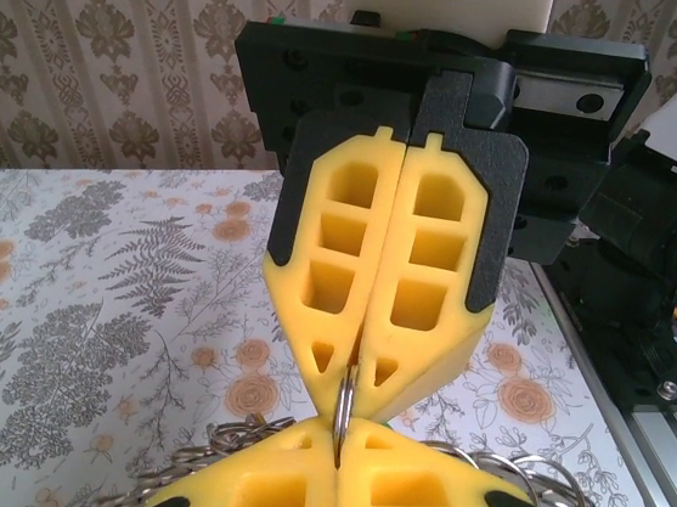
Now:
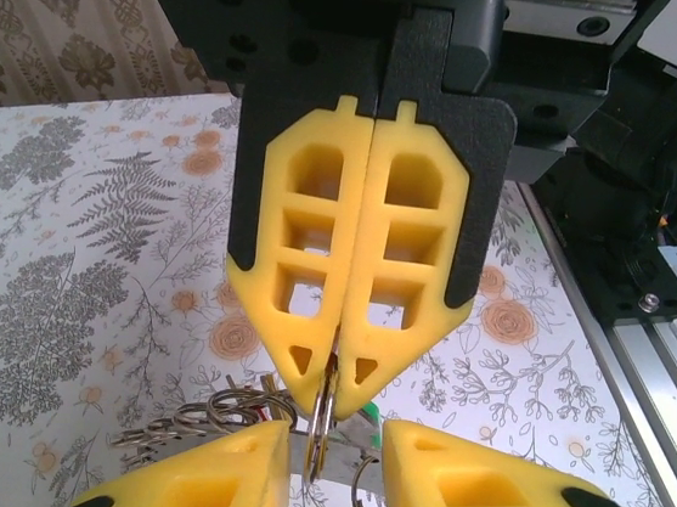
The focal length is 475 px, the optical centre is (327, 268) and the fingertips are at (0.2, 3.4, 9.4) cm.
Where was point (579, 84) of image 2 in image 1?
[584, 157]
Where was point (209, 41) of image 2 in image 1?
[272, 108]
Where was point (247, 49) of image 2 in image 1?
[302, 112]
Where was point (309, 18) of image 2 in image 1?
[359, 80]
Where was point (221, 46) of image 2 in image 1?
[282, 111]
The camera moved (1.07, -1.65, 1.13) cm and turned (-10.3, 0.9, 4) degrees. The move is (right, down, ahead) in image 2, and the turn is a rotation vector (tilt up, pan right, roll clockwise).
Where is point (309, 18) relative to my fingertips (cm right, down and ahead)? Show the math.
In image 1: (359, 80)
Lens distortion: small
Corrected for the turn = (359, 80) rotated by (10.3, -0.9, -4) degrees = (337, -29)
Shift in y = -29 - 18 = -47 px
Pixels from centre = -29 - 268 = -297 px
Depth = (focal length × move down - pixels from centre × move ahead) / shift = (475 × (-1.65) - (-297) × 1.13) / (-47) = (-783.75 - (-335.61)) / (-47) = -448.14 / (-47) = 9.5 cm
Right of the camera = (x - centre x) × depth / focal length = (309 - 327) × 9.5 / 475 = -0.4 cm
Down from the camera = (y - centre y) × depth / focal length = (18 - 268) × 9.5 / 475 = -5.0 cm
Offset = (right, down, depth) - fingertips = (-0.4, -5.0, 9.5) - (0.2, 3.4, 9.4) = (-0.6, -8.4, 0.1) cm
Between the fingers? no
